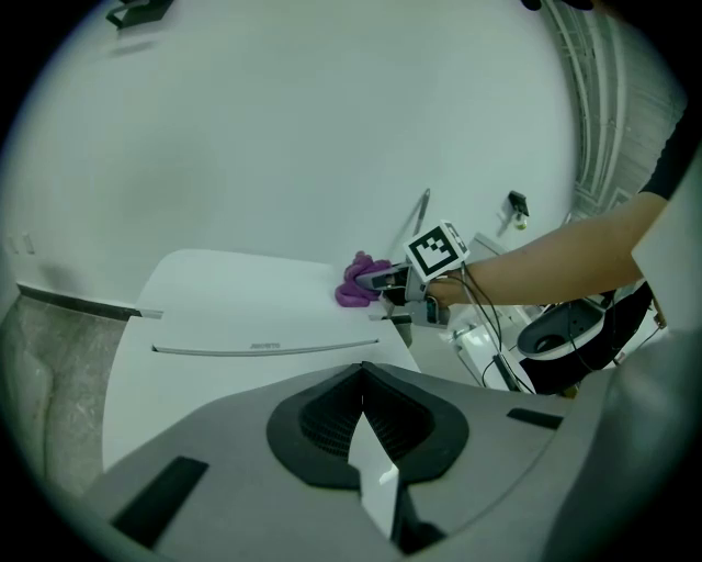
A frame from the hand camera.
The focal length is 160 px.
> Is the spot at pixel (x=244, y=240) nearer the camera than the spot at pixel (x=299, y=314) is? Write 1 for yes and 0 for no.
0
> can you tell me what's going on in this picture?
a person's arm reaches in from the right, using a hand-held gripper with a marker cube on it to press a purple cloth against a smooth white surface next to a pale wall.
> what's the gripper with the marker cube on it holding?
it's holding a bunched-up purple cloth.
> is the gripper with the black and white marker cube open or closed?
it looks closed around something soft.
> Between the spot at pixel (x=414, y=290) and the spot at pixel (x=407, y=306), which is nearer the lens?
spot at pixel (x=414, y=290)
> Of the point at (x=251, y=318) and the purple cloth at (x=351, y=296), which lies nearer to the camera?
point at (x=251, y=318)
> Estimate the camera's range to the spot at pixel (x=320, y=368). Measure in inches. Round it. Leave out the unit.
8
